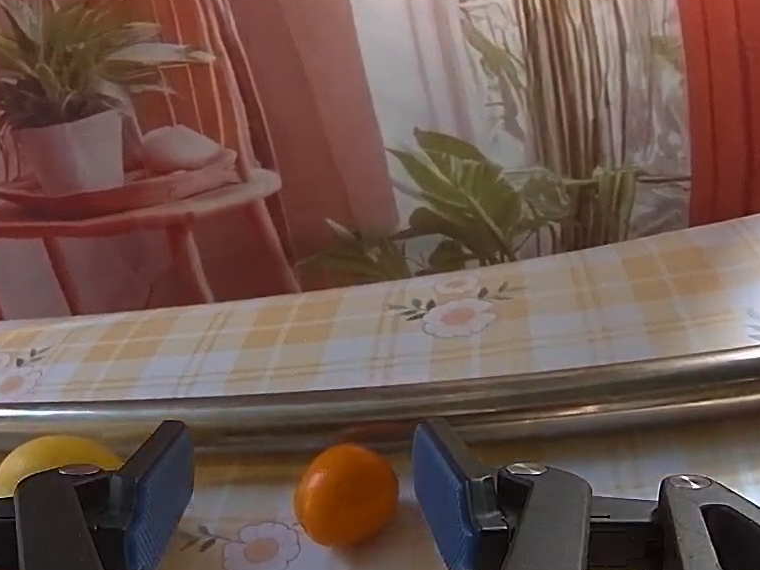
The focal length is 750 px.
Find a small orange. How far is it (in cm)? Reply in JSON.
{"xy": [346, 497], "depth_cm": 25.9}
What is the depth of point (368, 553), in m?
0.264
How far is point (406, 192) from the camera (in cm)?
72.4
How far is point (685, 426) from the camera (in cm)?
26.8
